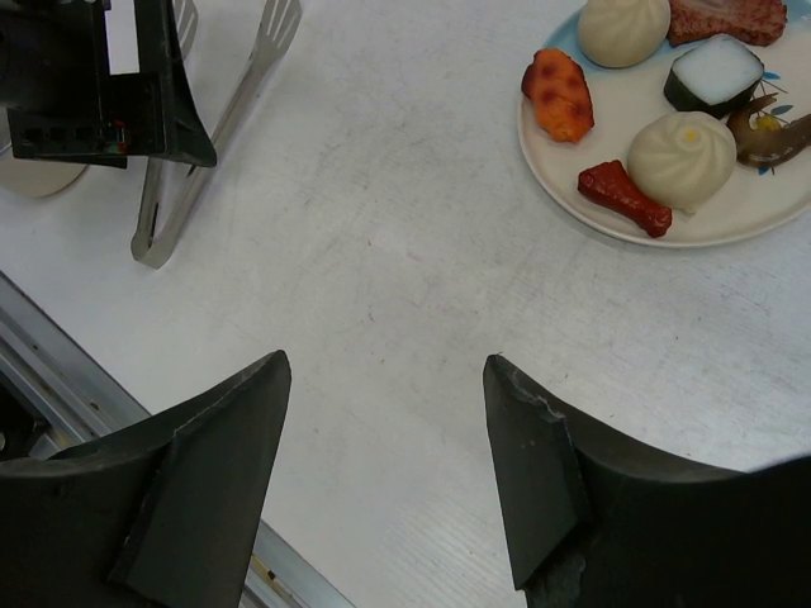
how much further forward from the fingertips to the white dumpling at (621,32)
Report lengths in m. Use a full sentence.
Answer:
For the fingertips to be even with the white dumpling at (621,32), the arm must advance 0.269 m.
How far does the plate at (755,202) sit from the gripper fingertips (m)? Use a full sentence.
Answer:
The gap between the jaw tips and the plate is about 0.283 m.
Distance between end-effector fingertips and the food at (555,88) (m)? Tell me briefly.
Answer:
The food at (555,88) lies roughly 0.272 m from the fingertips.
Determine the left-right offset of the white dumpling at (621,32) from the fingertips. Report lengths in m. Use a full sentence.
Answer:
Compared with the fingertips, the white dumpling at (621,32) sits off to the side by 0.148 m to the right.
